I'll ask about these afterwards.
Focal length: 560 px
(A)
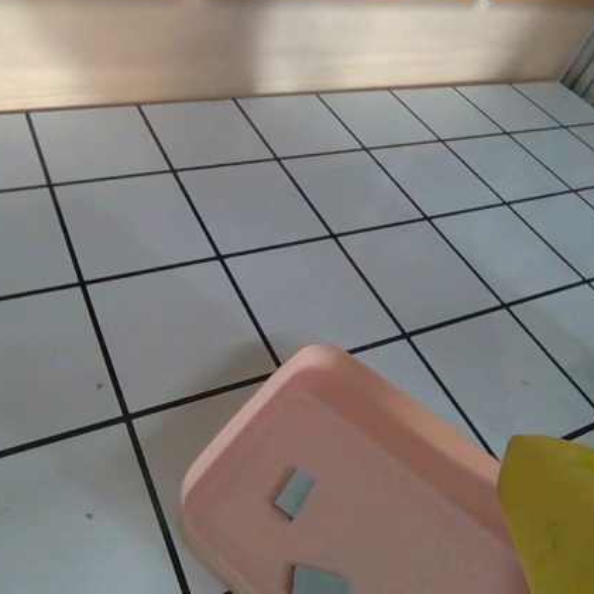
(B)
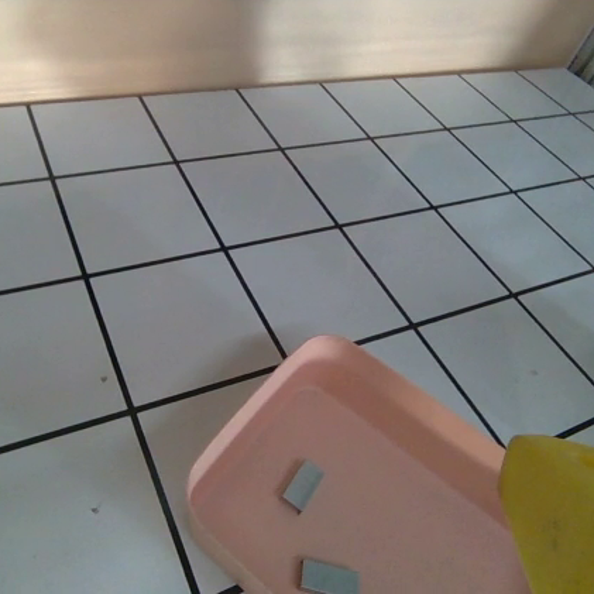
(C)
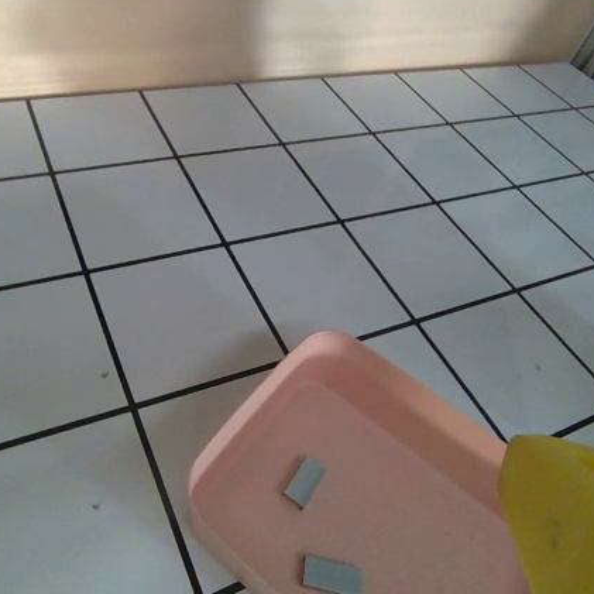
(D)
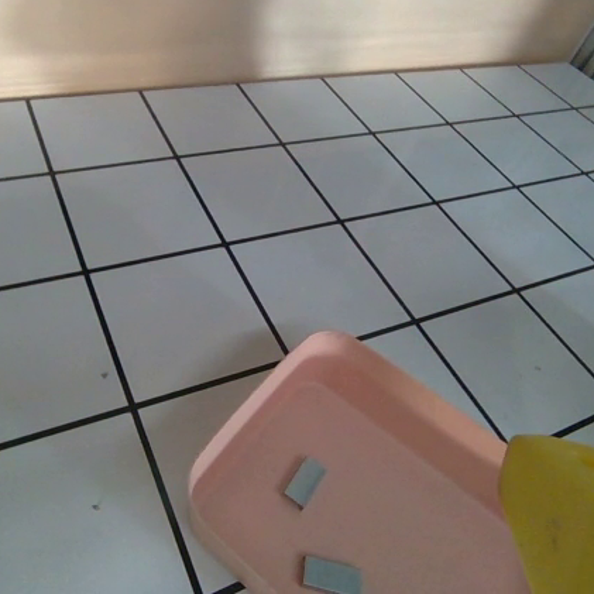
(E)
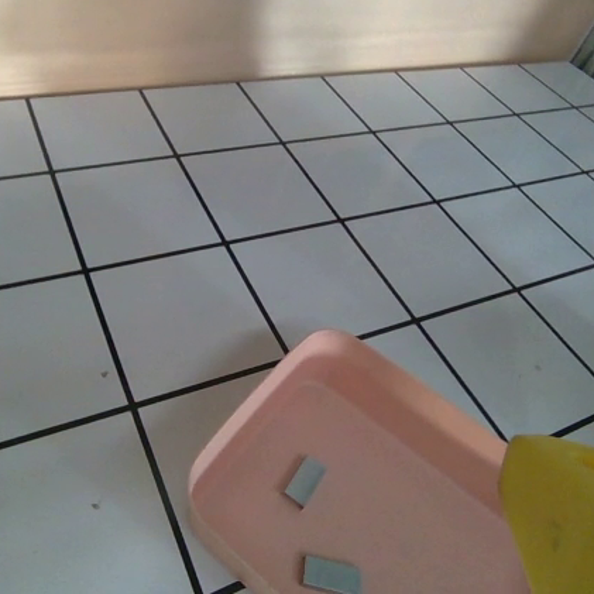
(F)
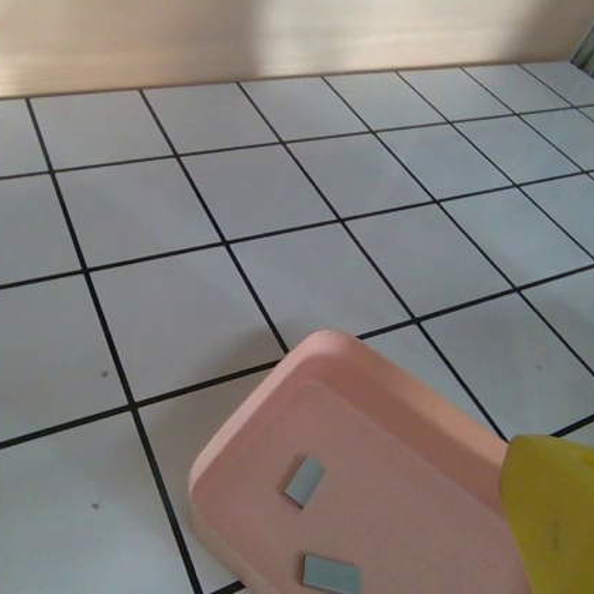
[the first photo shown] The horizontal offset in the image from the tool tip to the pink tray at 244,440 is 0.7cm right.
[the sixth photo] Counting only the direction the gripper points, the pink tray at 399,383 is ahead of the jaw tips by 17.1cm.
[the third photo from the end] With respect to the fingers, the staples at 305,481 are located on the right.
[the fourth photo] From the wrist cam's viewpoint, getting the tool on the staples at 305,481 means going down.
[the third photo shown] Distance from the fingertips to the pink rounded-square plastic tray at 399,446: 24.9cm.
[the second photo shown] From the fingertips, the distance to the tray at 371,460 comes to 24.1cm.
